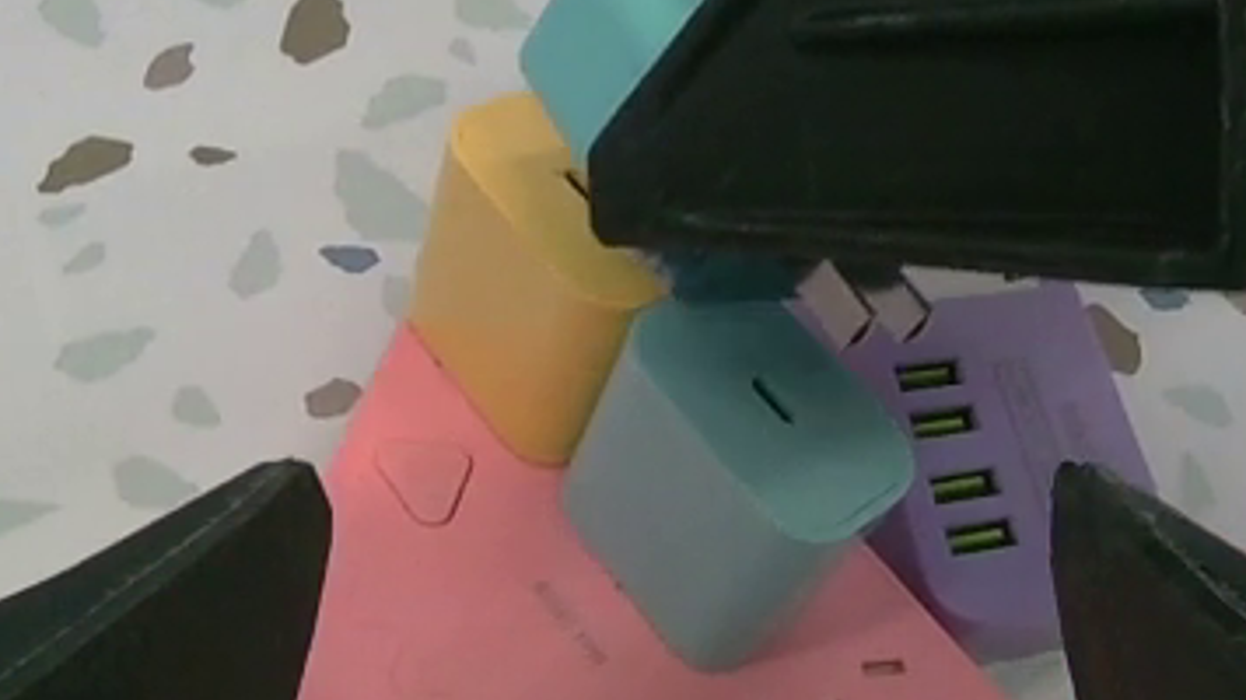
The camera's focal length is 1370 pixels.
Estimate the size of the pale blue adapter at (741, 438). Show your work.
True size ≈ 4.7 cm
Edge pixels: (614, 573), (826, 350)
Apparent size = √((826 − 614)² + (573 − 350)²) = 308 px
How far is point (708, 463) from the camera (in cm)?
18.0
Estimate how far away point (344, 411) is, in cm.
25.5
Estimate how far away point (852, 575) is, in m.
0.226
